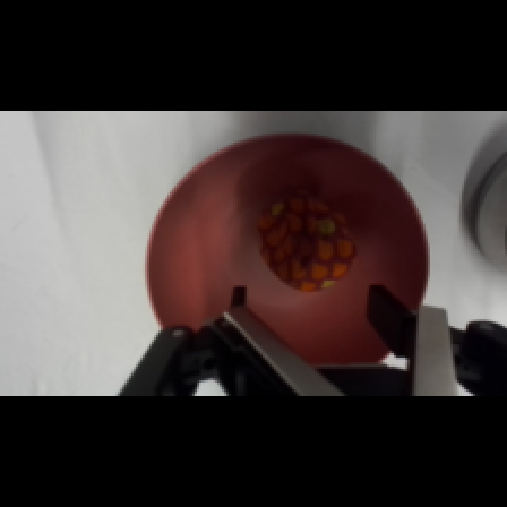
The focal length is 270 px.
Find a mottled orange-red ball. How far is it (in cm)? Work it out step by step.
Location: (306, 243)
Edge pixels: (273, 208), (340, 275)
Apparent size = sqrt((340 - 273)**2 + (275 - 208)**2) = 95 px
Physical size ~ 7.3 cm
Distance from the camera = focal length * physical size / apparent size = 270 * 7.3 / 95 = 20.7 cm
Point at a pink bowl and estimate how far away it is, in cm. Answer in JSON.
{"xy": [186, 261], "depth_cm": 20.3}
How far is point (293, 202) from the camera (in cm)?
20.2
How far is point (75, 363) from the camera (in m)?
0.262
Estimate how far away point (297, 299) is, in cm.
23.2
